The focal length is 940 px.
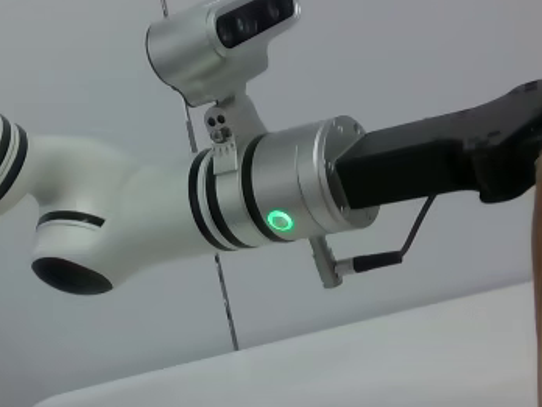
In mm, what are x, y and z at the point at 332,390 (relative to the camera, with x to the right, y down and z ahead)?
(45, 138, 703)

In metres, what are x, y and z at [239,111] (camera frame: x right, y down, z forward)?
(-0.017, -0.050, 0.514)

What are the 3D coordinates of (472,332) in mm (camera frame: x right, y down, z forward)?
(160, 103, 773)

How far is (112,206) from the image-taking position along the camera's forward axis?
549mm

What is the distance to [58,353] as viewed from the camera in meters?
0.825

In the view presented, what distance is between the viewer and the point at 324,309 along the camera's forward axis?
866mm

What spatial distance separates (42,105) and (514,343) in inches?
16.77

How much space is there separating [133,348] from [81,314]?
0.183ft

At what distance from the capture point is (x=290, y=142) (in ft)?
1.647

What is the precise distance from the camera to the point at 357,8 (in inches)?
33.14

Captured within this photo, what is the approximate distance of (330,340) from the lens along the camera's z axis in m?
0.824

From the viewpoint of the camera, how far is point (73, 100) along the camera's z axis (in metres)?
0.797

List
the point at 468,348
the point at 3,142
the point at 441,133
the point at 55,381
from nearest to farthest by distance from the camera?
the point at 441,133 → the point at 3,142 → the point at 468,348 → the point at 55,381

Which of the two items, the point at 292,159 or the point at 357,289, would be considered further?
the point at 357,289

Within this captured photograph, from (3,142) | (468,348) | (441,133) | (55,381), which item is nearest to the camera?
(441,133)

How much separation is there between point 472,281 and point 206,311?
0.815 ft

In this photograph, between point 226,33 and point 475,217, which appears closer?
point 226,33

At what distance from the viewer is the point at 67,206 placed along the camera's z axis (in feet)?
1.799

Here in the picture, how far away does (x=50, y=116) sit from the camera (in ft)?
2.607

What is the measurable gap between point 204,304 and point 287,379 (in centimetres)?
13.2

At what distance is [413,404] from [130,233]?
0.787 ft

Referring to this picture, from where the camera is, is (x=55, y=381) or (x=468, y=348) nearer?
(x=468, y=348)

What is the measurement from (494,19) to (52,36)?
39.4 cm
